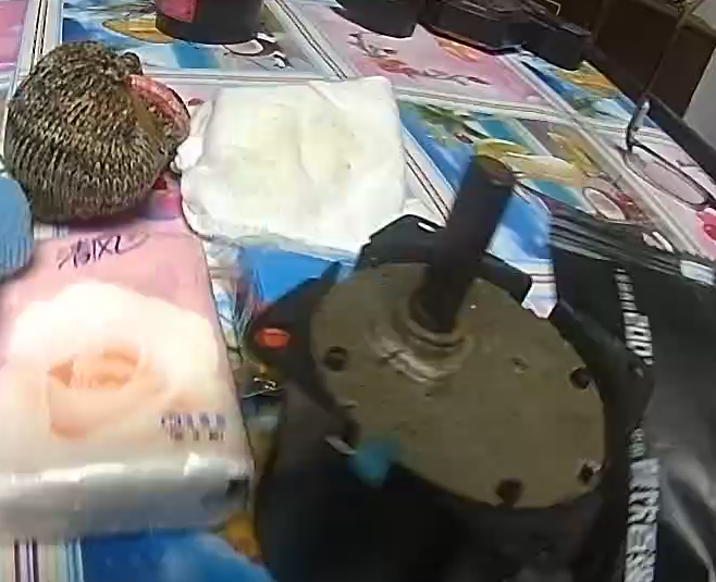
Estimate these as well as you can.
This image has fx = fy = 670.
A straight line from the spot at pixel (34, 58) to the pink tissue pack @ (100, 385) would be 24 cm long.
A straight line from the brown knitted pouch @ (89, 146) to the white cloth @ (296, 157) would be 7 cm long.
A straight line from the spot at pixel (617, 49) to the grey metal motor @ (448, 385) would be 150 cm long.
A straight line from the spot at pixel (304, 384) to the spot at pixel (200, 570) would be 5 cm long.
A straight line from the spot at pixel (212, 560) to the spot at pixel (305, 110) would be 17 cm long.
